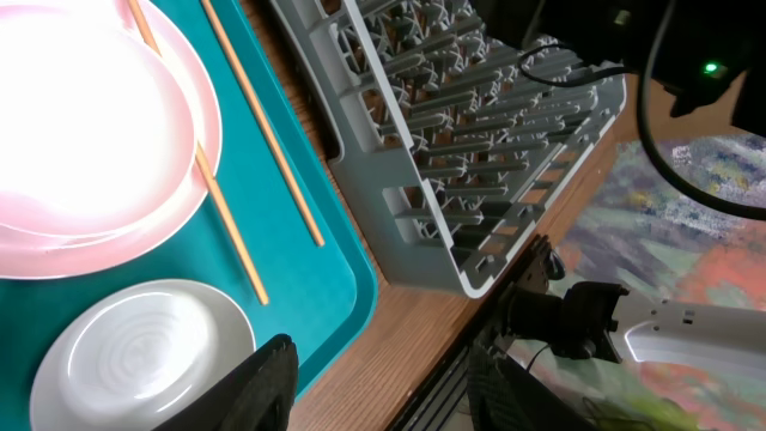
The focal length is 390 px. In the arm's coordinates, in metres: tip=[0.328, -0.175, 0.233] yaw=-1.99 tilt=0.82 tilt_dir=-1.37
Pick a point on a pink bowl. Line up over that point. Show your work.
Pink bowl: at (97, 131)
Going straight down, the gripper lands at: (162, 256)
Gap right in the image ≈ -0.037 m
Gap up in the image ≈ 0.084 m
Image right, in the arm's axes = (cos(yaw), sin(yaw)) = (cos(-1.99), sin(-1.99)) = (-0.407, -0.913)
Image up, in the arm's axes = (-sin(yaw), cos(yaw)) = (0.913, -0.407)
Move = gap right × image right + gap up × image up = -0.037 × (-0.407, -0.913) + 0.084 × (0.913, -0.407) = (0.092, 0.000) m
Goal = tip + move = (0.328, -0.175) + (0.092, 0.000) = (0.420, -0.175) m
Length of the move = √(0.092² + 0.000²) = 0.092 m
Lined up before moving (within 0.02 m)? 0.092 ≥ 0.02, so no
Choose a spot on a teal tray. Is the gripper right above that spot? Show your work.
Teal tray: at (320, 280)
Going straight down, the gripper lands at: (162, 256)
Gap right in the image ≈ 0.132 m
Gap up in the image ≈ -0.032 m
Image right, in the arm's axes = (cos(yaw), sin(yaw)) = (cos(-1.99), sin(-1.99)) = (-0.407, -0.913)
Image up, in the arm's axes = (-sin(yaw), cos(yaw)) = (0.913, -0.407)
Move = gap right × image right + gap up × image up = 0.132 × (-0.407, -0.913) + (-0.032) × (0.913, -0.407) = (-0.083, -0.107) m
Goal = tip + move = (0.328, -0.175) + (-0.083, -0.107) = (0.245, -0.282) m
Length of the move = √((-0.083)² + (-0.107)²) = 0.135 m
Lined up (within 0.02 m)? 0.135 ≥ 0.02, so no
